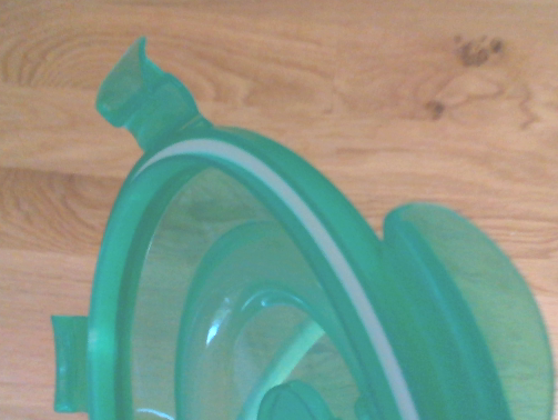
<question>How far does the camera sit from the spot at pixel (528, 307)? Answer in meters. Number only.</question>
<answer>0.428</answer>
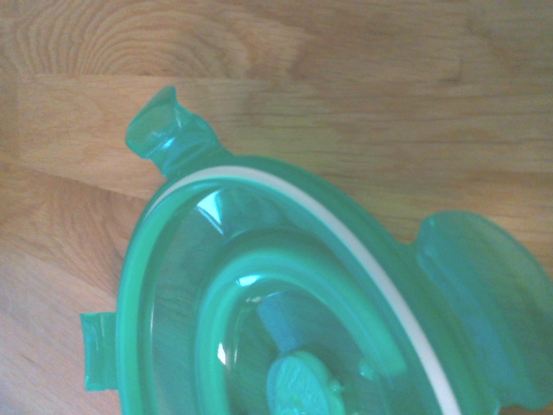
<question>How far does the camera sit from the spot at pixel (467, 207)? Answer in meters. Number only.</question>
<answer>0.132</answer>
